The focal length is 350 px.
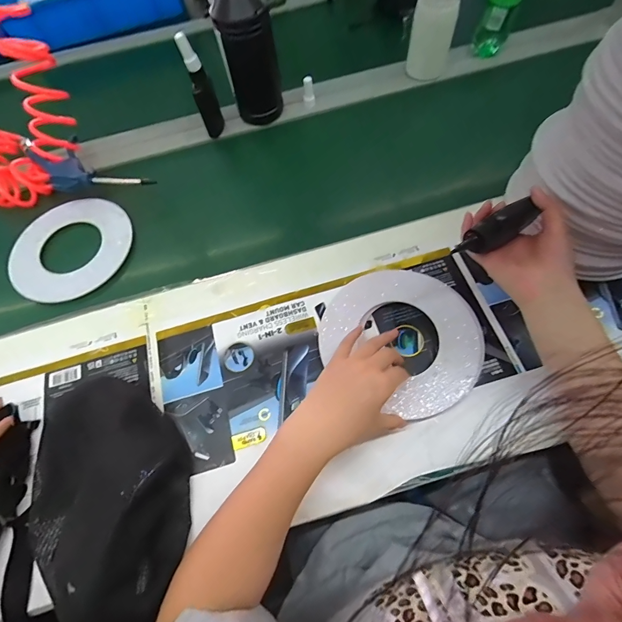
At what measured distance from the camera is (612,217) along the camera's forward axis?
1.231 feet

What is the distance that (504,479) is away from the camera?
46.9 centimetres

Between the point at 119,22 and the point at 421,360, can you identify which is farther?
the point at 119,22

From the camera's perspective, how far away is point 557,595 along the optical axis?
0.873 ft

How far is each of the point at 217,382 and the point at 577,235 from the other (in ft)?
1.583

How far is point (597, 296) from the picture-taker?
464mm

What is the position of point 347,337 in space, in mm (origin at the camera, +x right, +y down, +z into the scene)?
(43, 31, 402)

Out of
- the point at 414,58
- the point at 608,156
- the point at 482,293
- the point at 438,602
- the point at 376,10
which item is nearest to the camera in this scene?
the point at 438,602

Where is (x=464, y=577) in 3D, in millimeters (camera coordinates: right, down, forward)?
(131, 228, 296)

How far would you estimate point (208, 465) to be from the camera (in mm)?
411

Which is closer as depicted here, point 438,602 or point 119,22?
point 438,602

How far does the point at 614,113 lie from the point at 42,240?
772 mm

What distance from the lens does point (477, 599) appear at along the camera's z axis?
0.277 m

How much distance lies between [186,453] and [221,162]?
48.5 centimetres

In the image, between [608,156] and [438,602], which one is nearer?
[438,602]

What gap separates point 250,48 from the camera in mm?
566

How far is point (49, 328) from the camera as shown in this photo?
51.2 centimetres

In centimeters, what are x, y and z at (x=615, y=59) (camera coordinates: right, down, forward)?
(27.9, -23.0, 31.8)

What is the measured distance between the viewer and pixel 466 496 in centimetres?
48.4

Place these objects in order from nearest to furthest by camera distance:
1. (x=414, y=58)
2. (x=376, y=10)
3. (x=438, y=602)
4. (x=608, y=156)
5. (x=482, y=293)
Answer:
1. (x=438, y=602)
2. (x=608, y=156)
3. (x=482, y=293)
4. (x=414, y=58)
5. (x=376, y=10)

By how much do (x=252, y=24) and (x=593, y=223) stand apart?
54.3 centimetres

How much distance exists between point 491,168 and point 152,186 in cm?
56.6

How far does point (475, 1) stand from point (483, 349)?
69.4cm
